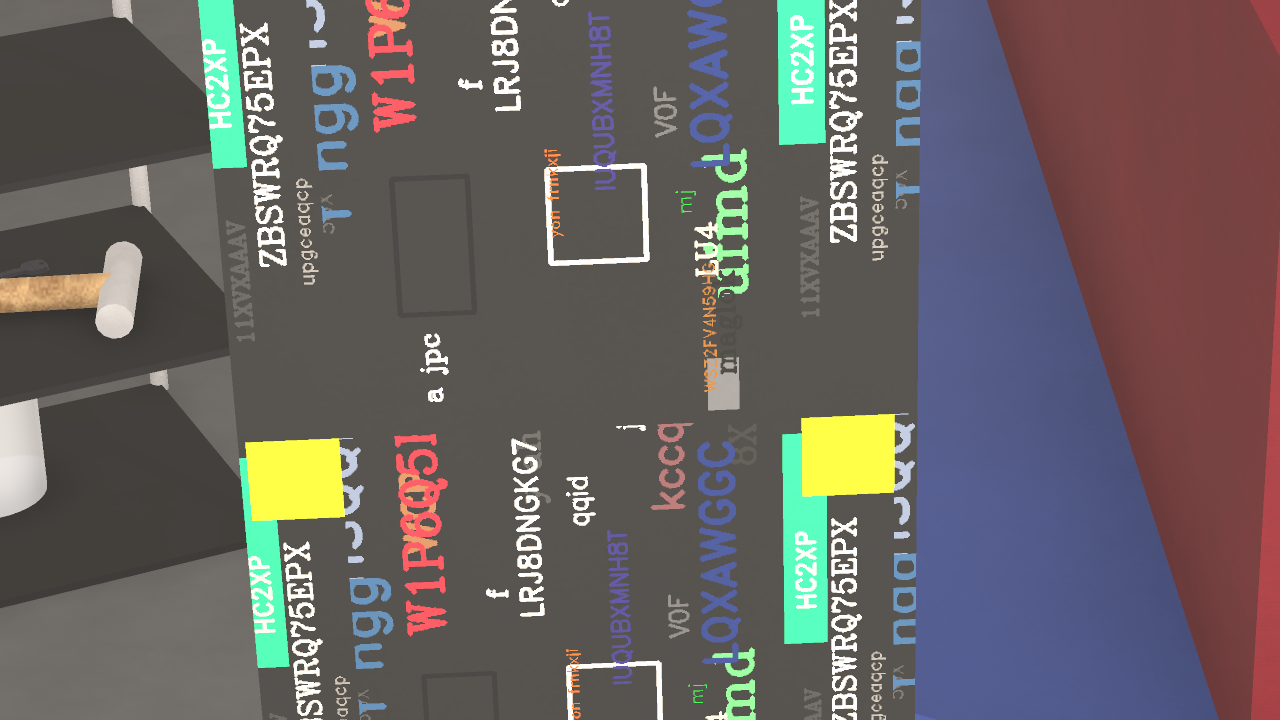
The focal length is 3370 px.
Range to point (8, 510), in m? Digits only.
2.46
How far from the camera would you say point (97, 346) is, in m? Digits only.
2.36
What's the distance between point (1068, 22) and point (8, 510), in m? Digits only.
1.85
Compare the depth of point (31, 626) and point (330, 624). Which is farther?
point (31, 626)
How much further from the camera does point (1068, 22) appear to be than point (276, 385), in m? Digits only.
0.25
